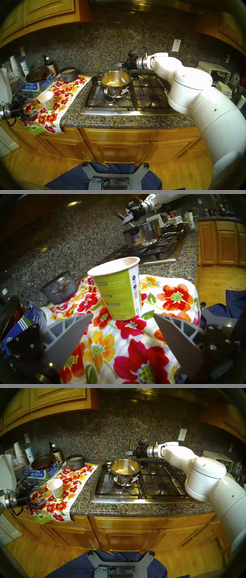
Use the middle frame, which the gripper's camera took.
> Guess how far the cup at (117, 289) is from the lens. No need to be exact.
roughly 13 cm
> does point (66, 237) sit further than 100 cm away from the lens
no
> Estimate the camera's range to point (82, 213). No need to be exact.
roughly 58 cm
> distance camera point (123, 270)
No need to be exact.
roughly 12 cm
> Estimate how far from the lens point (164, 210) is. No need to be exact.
roughly 159 cm
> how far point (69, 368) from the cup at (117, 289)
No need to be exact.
roughly 15 cm
